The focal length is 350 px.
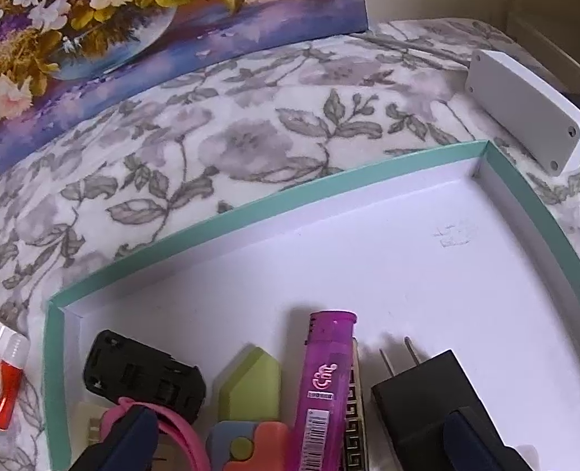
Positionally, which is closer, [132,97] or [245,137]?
[245,137]

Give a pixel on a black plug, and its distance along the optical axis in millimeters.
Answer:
[426, 422], 105 millimeters

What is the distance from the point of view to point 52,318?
0.171 meters

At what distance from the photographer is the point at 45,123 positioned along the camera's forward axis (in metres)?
0.351

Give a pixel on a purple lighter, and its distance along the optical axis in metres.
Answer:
(325, 405), 0.117 metres

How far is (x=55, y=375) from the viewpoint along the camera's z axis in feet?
0.504

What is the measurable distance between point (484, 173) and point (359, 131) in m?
0.092

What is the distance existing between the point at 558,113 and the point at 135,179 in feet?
1.039

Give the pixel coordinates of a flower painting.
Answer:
(124, 14)

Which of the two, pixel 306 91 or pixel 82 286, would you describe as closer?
pixel 82 286

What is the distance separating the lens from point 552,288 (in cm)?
14.7

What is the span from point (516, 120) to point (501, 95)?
2.4 cm

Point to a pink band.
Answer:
(185, 442)

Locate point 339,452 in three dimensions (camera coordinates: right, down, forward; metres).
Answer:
(0.019, 0.080, 0.109)

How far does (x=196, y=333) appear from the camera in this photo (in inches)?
6.79

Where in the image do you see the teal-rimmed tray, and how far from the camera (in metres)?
[566, 271], 0.136 metres

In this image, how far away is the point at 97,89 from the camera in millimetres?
342

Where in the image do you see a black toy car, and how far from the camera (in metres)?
(144, 380), 0.138 metres

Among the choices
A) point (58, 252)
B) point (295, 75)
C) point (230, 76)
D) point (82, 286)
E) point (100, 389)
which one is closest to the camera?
point (100, 389)

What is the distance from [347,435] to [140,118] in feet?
1.097

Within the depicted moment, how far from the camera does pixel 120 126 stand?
322mm

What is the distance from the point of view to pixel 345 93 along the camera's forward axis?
0.261 m

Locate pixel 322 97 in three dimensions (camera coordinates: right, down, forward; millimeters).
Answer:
(25, -115, 267)
